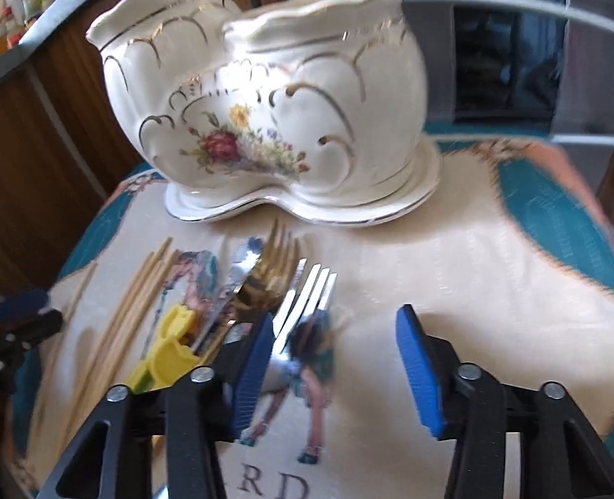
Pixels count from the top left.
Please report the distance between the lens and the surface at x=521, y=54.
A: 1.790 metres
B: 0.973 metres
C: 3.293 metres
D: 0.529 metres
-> B: 0.973 metres
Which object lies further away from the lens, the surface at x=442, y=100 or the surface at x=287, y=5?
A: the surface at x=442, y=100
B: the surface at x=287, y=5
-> A: the surface at x=442, y=100
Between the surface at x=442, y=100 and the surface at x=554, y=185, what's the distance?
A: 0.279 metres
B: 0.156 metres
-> A: 0.279 metres
